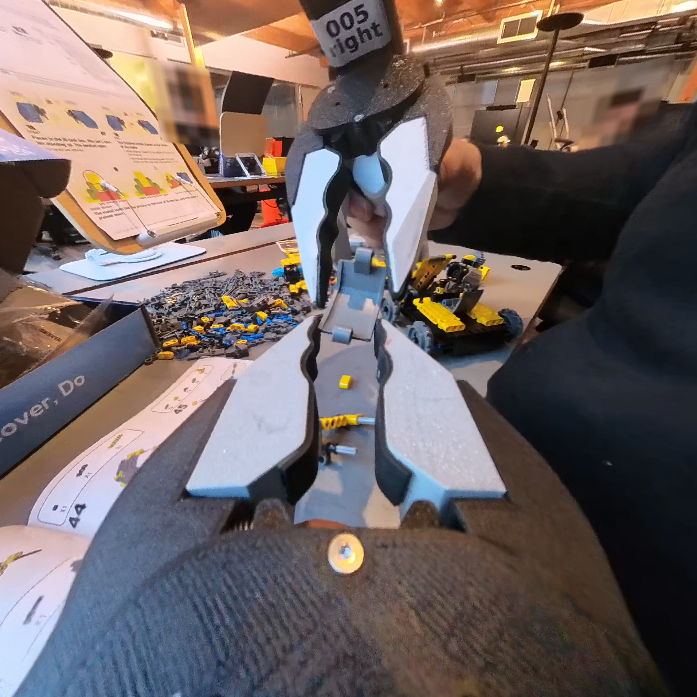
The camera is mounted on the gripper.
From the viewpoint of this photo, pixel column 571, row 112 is 494.4 cm away.
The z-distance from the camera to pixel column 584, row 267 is 90.6 cm.
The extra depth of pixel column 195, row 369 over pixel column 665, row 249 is 17.4 cm.
